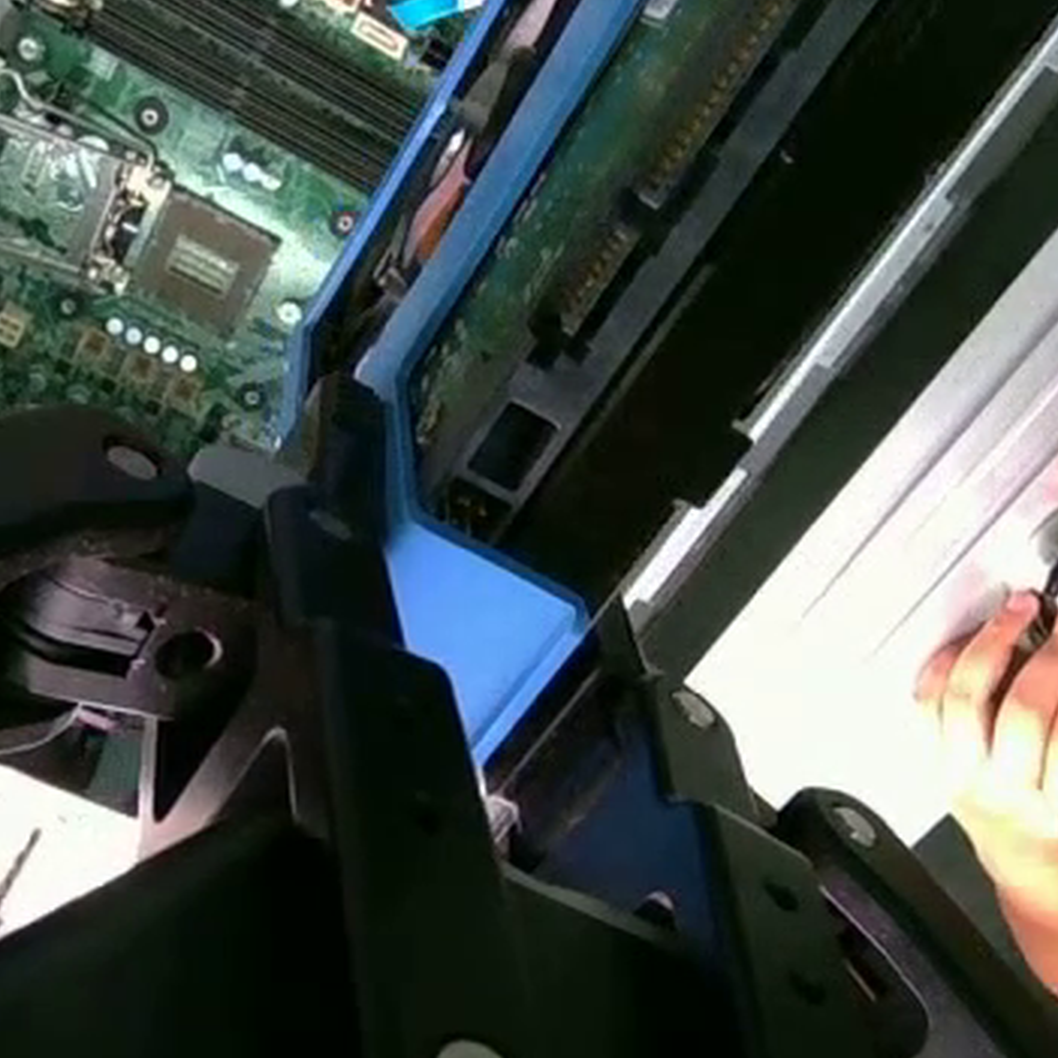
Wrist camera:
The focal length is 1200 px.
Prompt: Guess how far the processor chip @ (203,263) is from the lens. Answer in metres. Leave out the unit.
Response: 0.425

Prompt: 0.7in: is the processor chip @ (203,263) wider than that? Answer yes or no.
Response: Yes

